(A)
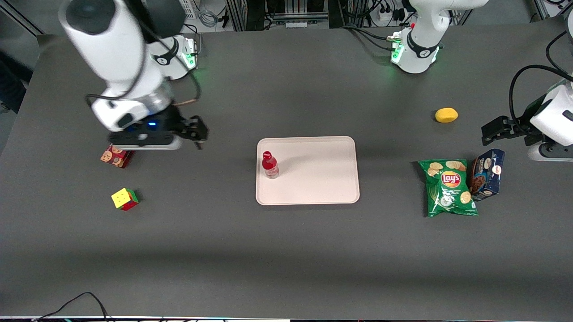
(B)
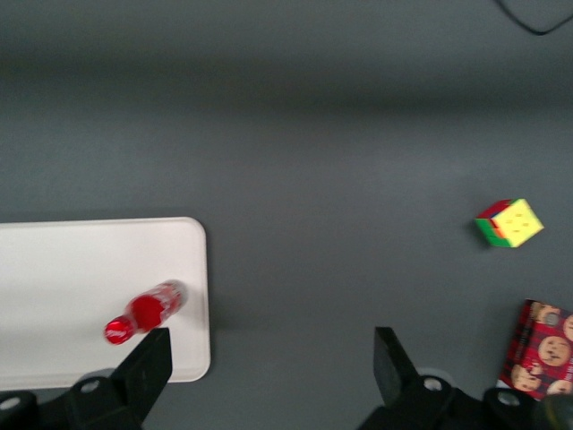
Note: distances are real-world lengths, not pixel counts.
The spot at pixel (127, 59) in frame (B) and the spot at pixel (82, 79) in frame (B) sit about 8.3 cm from each other.
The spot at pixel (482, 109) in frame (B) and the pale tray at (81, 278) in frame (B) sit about 73.2 cm from each other.
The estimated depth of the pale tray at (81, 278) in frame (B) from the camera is 56.4 cm.
